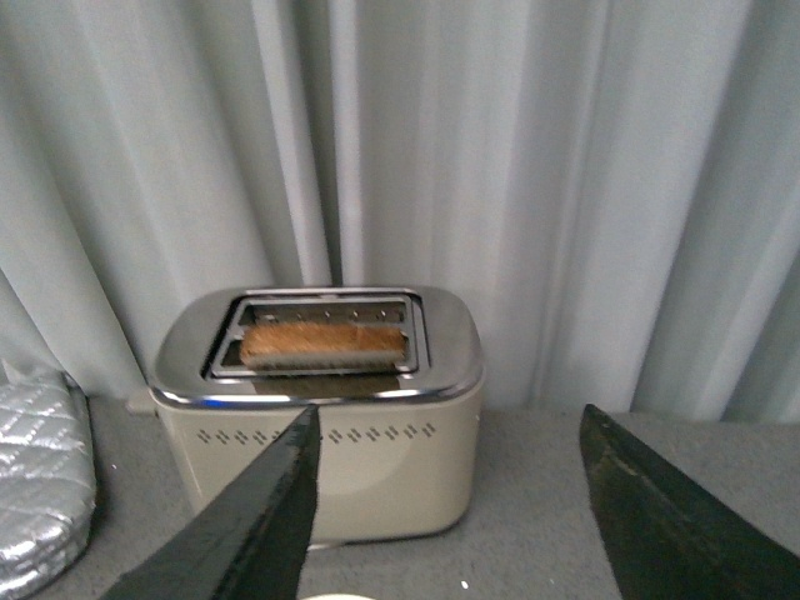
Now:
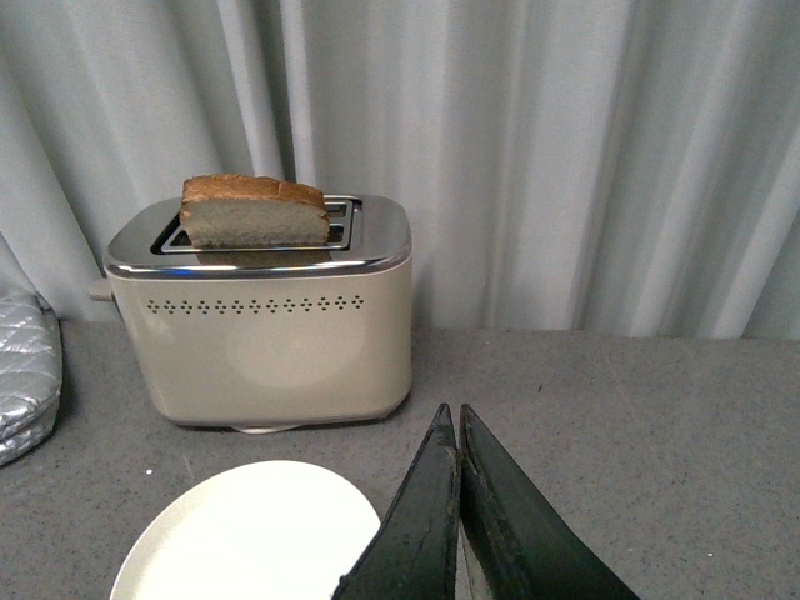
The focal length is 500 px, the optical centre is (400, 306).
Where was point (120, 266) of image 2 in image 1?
[168, 394]
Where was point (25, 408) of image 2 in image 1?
[59, 528]
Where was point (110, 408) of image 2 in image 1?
[147, 513]
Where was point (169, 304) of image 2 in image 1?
[221, 434]
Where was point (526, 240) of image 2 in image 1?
[584, 319]
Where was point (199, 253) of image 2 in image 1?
[254, 378]
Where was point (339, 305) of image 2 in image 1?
[408, 434]
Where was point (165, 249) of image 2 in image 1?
[216, 370]
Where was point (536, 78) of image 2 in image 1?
[605, 158]
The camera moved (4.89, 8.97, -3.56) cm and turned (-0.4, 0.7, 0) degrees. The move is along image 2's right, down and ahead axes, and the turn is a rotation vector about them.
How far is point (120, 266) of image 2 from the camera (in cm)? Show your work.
Match in image 1: (168, 394)
Lens distortion: small
Without the rotation = (168, 394) rotated by (0.4, -0.7, 0) degrees = (161, 391)
Parallax in y = 391 − 266 = 125 px
Pixels from centre = 391 − 306 = 85 px
Depth = (focal length × move down − pixels from centre × move ahead) / parallax = (500 × 8.97 − 85 × (-3.56)) / 125 = (4485 − (-302.6)) / 125 = 4787.6 / 125 = 38.3 cm
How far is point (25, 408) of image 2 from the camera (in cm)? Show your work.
Match in image 1: (59, 528)
Lens distortion: small
Without the rotation = (59, 528) rotated by (0.4, -0.7, 0) degrees = (51, 526)
Parallax in y = 526 − 408 = 118 px
Pixels from centre = 526 − 306 = 220 px
Depth = (focal length × move down − pixels from centre × move ahead) / parallax = (500 × 8.97 − 220 × (-3.56)) / 118 = (4485 − (-783.2)) / 118 = 5268.2 / 118 = 44.6 cm
